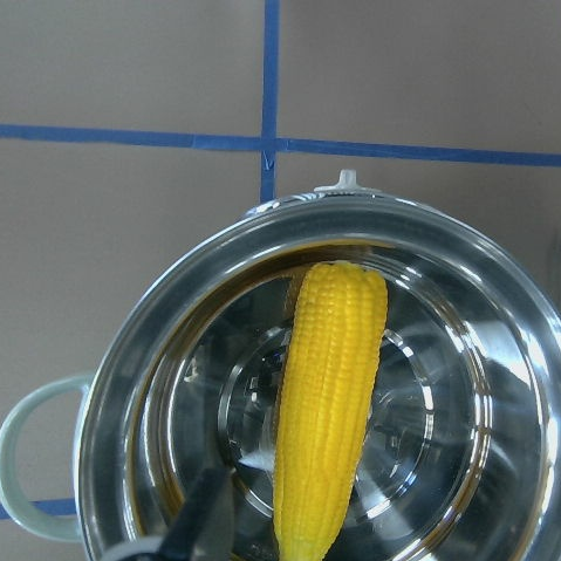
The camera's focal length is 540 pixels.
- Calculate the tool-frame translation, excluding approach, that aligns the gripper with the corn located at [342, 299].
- Left by 0.6 in; up by 1.4 in.
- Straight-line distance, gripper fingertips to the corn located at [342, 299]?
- 5.4 in.
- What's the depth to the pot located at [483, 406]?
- 12.5 in.
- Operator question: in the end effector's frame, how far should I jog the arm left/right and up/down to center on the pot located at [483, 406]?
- Right by 2.6 in; down by 1.3 in.
